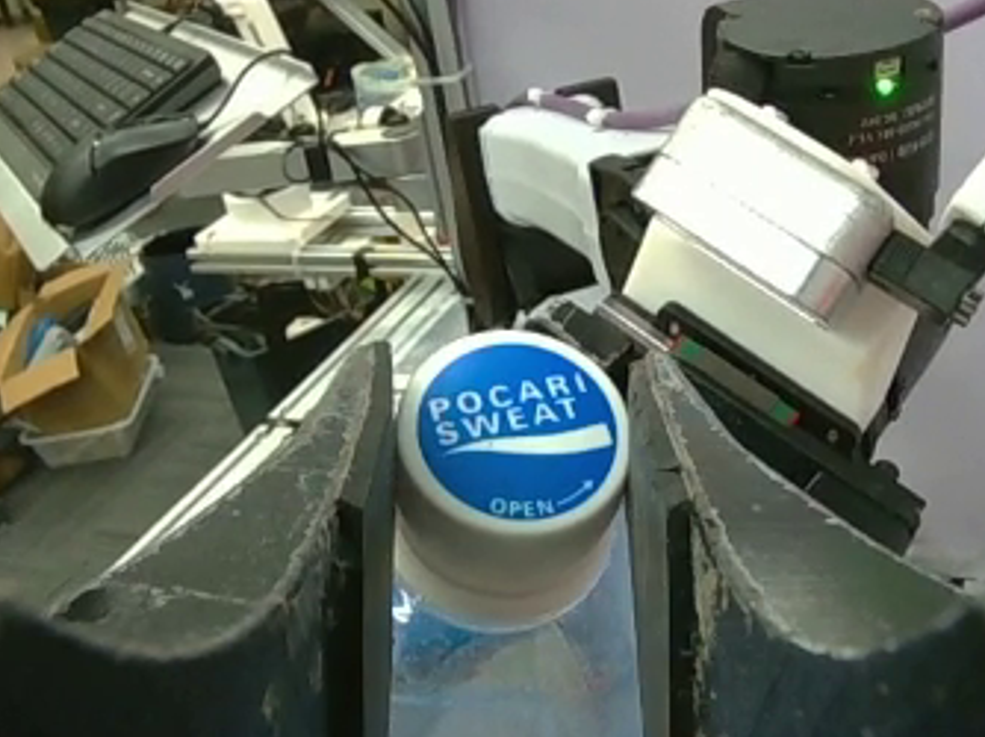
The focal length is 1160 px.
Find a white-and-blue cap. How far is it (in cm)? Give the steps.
Pixel: (511, 428)
Edges: (513, 331), (513, 626)
Size in the image = 626 - 331 = 295 px
Physical size: about 3.7 cm
Distance from the camera = focal length * physical size / size in the image = 1160 * 3.7 / 295 = 14.5 cm
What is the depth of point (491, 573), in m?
0.137
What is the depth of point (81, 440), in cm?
265.0
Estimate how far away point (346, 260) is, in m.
1.420
